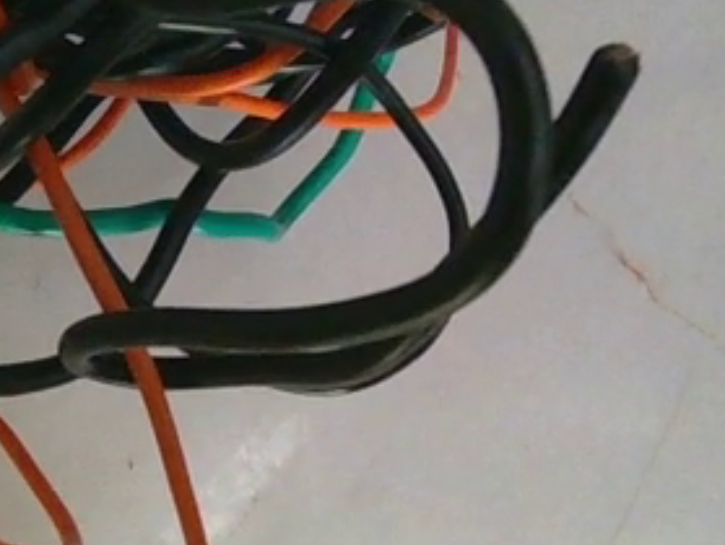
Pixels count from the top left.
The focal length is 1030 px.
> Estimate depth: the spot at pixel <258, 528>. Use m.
0.142 meters.
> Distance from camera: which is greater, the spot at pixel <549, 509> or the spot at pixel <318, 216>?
The spot at pixel <549, 509>.
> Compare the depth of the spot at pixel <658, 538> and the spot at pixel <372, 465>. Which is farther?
The spot at pixel <658, 538>.
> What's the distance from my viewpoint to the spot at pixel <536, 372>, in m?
0.174 meters.
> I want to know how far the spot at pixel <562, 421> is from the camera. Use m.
0.178 meters.
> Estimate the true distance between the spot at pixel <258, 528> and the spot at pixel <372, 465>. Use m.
0.021 meters.
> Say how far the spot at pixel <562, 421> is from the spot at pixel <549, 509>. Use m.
0.015 meters.
